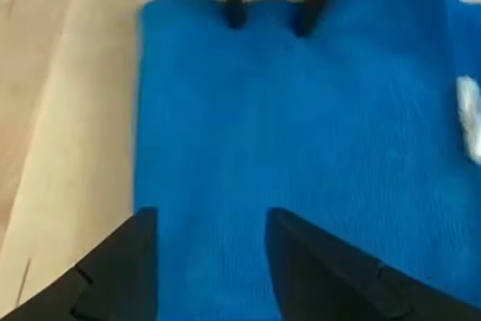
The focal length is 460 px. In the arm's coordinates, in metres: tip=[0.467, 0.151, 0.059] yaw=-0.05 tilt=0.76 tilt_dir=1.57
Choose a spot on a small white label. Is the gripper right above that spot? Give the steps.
Small white label: at (473, 120)
Spot straight below the gripper: (216, 268)
Offset right in the image ≈ 0.105 m
Offset up in the image ≈ 0.057 m
Image right, in the arm's axes = (cos(yaw), sin(yaw)) = (cos(-0.05), sin(-0.05)) = (0.999, -0.050)
Image up, in the arm's axes = (-sin(yaw), cos(yaw)) = (0.050, 0.999)
Move = offset right × image right + offset up × image up = 0.105 × (0.999, -0.050) + 0.057 × (0.050, 0.999) = (0.108, 0.052) m
Target = tip + move = (0.467, 0.151) + (0.108, 0.052) = (0.575, 0.203) m
Length of the move = √(0.108² + 0.052²) = 0.120 m
Lined up (within 0.02 m)? 0.120 ≥ 0.02, so no
